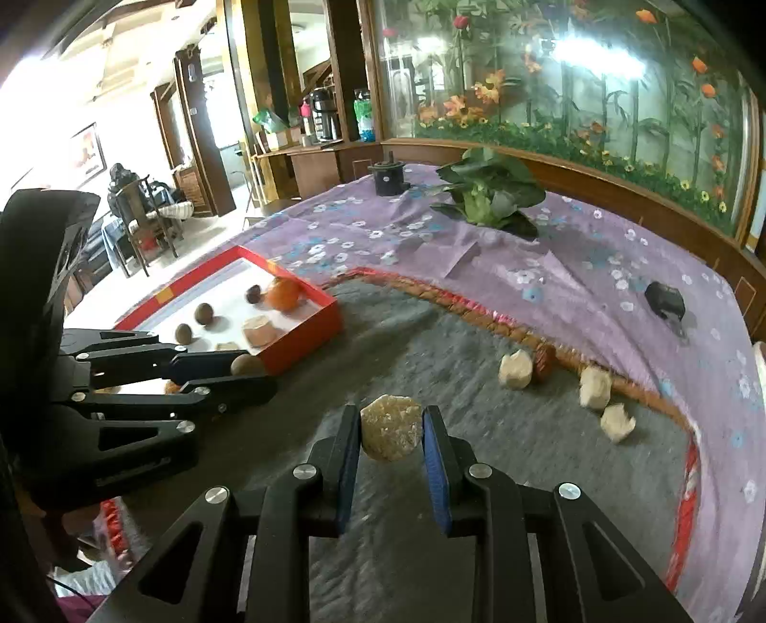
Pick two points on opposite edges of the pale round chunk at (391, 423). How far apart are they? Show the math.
Actual span: about 2.6 cm
Edges: (391, 395), (391, 460)
Apparent span = 460 - 395 = 65 px
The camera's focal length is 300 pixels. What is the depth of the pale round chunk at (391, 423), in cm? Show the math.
Distance = focal length * actual span / apparent span = 300 * 2.6 / 65 = 12.0 cm
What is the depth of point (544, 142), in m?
0.885
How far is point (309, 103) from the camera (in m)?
1.407
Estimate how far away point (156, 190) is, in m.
2.310
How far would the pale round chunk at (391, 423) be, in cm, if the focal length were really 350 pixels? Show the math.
Distance = focal length * actual span / apparent span = 350 * 2.6 / 65 = 14.0 cm
